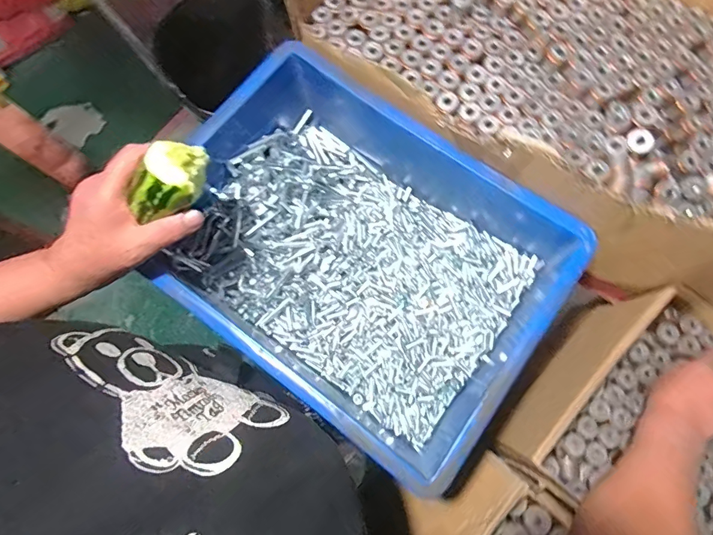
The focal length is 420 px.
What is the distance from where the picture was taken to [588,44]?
42.3 cm

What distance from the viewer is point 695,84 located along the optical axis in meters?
0.405

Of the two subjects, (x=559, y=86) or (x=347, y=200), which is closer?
(x=559, y=86)

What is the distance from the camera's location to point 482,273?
489 millimetres

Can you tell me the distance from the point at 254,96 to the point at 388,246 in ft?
0.755

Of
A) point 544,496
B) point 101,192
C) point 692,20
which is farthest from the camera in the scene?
point 544,496

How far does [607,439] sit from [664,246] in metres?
0.284

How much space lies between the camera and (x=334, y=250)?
529 millimetres

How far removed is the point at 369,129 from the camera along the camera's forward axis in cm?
55.7

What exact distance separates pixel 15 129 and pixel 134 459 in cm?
32.6

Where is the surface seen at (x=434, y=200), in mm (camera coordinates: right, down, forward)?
(104, -90, 544)

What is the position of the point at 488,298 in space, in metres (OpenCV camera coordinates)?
(0.158, 0.037, 0.482)

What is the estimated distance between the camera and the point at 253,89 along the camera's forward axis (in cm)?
46.8

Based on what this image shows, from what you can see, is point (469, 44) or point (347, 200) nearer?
point (469, 44)

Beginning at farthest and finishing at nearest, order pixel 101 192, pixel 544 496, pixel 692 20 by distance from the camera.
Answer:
1. pixel 544 496
2. pixel 692 20
3. pixel 101 192

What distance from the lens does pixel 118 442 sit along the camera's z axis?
23.3 centimetres

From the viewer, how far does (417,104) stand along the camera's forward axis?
414 millimetres

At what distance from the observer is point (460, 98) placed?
0.441 meters

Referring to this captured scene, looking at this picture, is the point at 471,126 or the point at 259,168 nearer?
the point at 471,126

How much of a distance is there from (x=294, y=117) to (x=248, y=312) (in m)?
0.257

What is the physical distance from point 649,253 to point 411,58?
1.060 ft

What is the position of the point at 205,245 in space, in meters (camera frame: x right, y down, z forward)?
(-0.172, -0.026, 0.499)

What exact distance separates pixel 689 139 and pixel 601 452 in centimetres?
38.5
